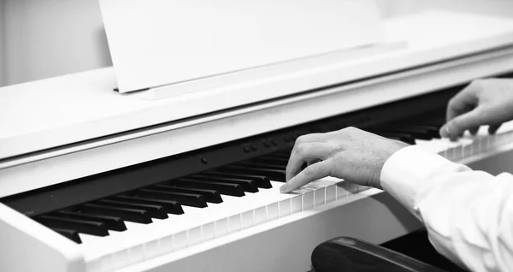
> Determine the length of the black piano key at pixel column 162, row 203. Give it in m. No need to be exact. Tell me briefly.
0.1 meters or so.
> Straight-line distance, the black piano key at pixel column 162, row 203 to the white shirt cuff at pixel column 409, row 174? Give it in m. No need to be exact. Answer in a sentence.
I get 0.3 meters.
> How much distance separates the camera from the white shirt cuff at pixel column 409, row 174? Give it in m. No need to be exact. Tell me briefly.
1.3 meters from the camera.
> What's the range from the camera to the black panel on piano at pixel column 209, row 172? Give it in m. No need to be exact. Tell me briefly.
Estimated at 1.5 meters.
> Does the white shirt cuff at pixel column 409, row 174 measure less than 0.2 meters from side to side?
Yes.
